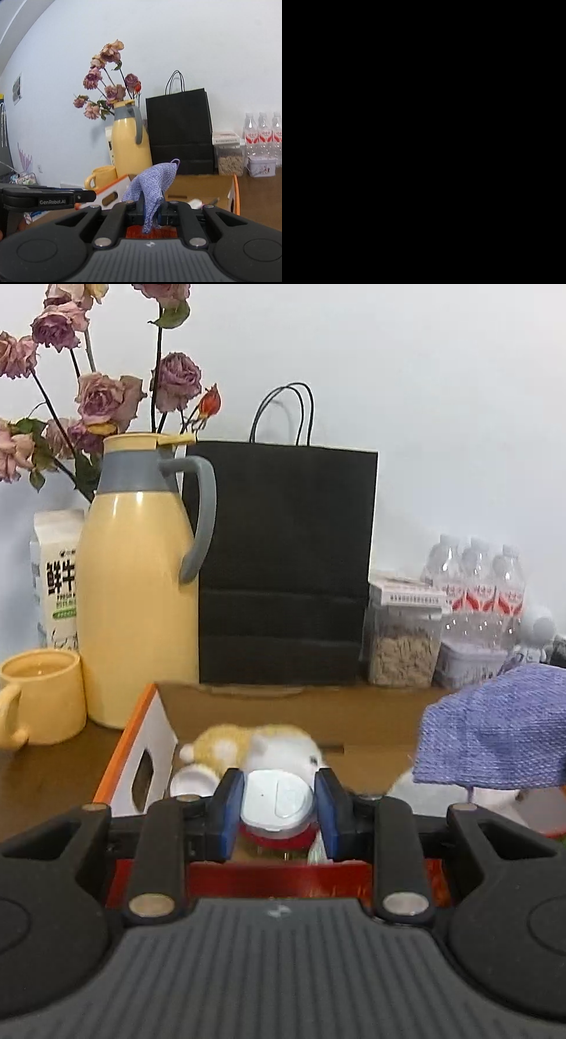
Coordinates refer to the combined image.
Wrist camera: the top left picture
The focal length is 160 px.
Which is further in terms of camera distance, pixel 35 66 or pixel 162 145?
pixel 35 66

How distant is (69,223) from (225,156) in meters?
0.55

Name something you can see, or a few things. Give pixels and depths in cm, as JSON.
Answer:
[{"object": "purple cloth pouch", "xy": [153, 187], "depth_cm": 12.1}]

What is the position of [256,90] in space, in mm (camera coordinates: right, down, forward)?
(468, -221, 513)

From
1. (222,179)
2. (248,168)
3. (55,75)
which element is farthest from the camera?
(55,75)

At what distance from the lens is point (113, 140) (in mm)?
571

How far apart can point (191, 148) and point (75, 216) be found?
552 millimetres

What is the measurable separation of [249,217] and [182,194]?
20.6 centimetres

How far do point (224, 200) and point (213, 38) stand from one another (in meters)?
0.65

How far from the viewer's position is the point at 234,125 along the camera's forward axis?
0.59 meters

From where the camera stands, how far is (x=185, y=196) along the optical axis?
1.384ft

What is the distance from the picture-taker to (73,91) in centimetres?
100.3

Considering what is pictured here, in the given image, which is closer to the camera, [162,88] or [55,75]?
[162,88]

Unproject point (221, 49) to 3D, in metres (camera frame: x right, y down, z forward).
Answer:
(0.334, -0.409, 0.553)

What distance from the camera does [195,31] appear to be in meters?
0.59

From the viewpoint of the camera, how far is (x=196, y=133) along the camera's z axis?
56.2 cm

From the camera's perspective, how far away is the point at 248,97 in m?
0.54

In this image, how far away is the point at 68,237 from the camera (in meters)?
0.05
